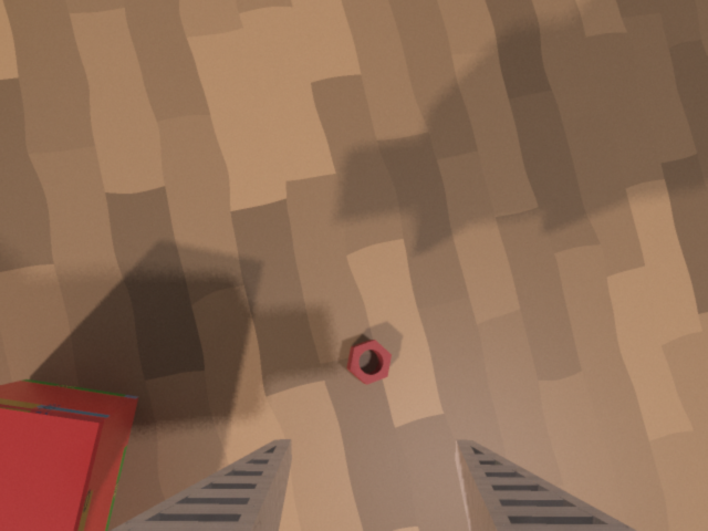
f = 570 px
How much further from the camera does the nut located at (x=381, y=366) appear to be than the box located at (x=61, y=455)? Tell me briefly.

Close to 59 mm.

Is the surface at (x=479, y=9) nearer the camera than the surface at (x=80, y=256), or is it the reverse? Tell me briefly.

Closer: the surface at (x=80, y=256)

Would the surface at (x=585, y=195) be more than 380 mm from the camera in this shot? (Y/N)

N

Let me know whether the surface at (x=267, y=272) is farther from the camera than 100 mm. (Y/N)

Y

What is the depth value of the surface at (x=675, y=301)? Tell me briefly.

Somewhere near 218 mm.

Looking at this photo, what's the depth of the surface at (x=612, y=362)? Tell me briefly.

Looks like 210 mm.

